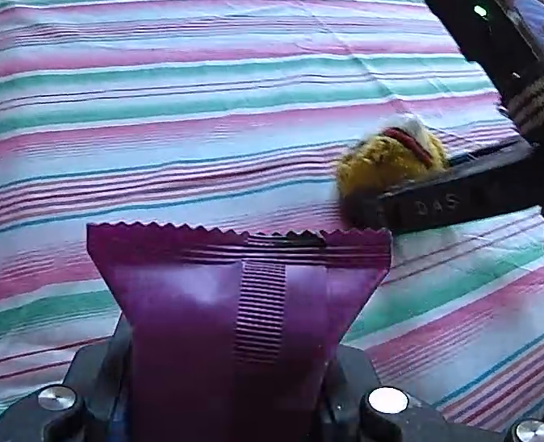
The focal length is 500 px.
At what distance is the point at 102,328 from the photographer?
0.200 meters

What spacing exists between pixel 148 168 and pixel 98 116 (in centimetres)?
5.7

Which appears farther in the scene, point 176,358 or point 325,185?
point 325,185

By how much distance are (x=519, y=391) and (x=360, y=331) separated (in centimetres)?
9.3

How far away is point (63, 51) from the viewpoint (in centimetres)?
33.3

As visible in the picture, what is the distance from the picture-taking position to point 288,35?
42.4 centimetres

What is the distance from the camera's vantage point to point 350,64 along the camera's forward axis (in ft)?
1.353

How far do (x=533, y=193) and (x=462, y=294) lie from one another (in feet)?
0.352

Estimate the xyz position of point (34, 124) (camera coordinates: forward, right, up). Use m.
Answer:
(0.274, -0.144, 0.057)

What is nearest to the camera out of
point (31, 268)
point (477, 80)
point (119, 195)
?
point (31, 268)

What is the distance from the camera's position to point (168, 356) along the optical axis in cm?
8.4

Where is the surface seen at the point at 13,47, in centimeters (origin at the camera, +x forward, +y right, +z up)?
(32.4, -19.6, 13.1)

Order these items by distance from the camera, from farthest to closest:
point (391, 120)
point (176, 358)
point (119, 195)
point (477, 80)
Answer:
point (477, 80)
point (391, 120)
point (119, 195)
point (176, 358)

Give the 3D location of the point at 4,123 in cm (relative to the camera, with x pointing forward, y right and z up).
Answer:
(26.9, -16.4, 5.8)

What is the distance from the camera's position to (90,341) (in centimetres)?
19.4

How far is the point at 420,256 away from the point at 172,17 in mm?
291

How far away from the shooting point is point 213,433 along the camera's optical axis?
86mm

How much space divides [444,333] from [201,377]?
187 mm

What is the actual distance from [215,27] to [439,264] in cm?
27.5

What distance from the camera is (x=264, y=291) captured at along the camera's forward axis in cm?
8.8

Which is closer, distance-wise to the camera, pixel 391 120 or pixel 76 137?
pixel 76 137

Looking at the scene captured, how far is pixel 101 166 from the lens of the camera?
10.41 inches

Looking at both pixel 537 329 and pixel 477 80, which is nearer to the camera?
pixel 537 329
